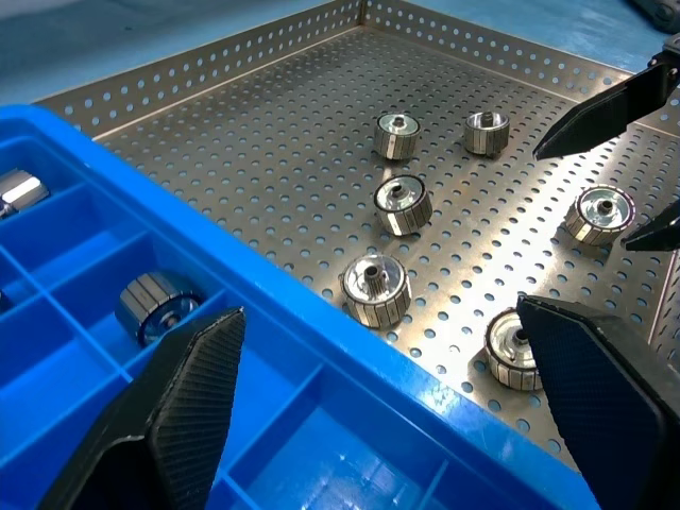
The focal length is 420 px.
Question: How far back from the spot at x=596, y=244 is the spot at x=624, y=188 along the optical axis? Tell me briefly.
Answer: 0.049 m.

Question: Which is the far one, the spot at x=581, y=318 or the spot at x=253, y=239? Tell me briefly.
Answer: The spot at x=253, y=239, I'd say.

Question: distance the spot at x=596, y=244 and the spot at x=581, y=318
Tell me briefly.
Answer: ~0.251 m

Question: Can you tell how far the spot at x=98, y=136 is from the camera? Tell me briefly.
Answer: About 0.357 m from the camera.

Question: Farther one, the spot at x=137, y=239 or the spot at x=261, y=269? Tell me briefly.
Answer: The spot at x=137, y=239, by depth.

Question: Determine the distance from the spot at x=253, y=239 to the spot at x=98, y=136. Answer in a sentence.
Answer: That's roughly 0.192 m.

